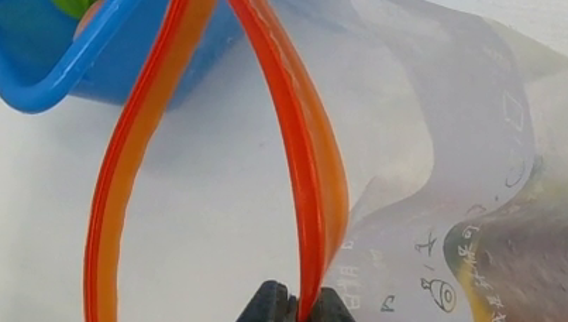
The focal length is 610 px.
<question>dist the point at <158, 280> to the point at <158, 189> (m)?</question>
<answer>about 0.071 m</answer>
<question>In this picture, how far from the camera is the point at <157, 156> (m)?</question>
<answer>about 0.490 m</answer>
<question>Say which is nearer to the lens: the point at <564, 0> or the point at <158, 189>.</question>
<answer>the point at <564, 0></answer>
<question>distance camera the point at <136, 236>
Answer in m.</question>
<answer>about 0.482 m</answer>
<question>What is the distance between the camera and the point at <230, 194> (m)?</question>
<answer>about 0.447 m</answer>
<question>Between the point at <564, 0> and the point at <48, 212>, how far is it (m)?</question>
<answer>about 0.434 m</answer>
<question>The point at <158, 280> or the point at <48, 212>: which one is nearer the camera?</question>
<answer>the point at <158, 280></answer>
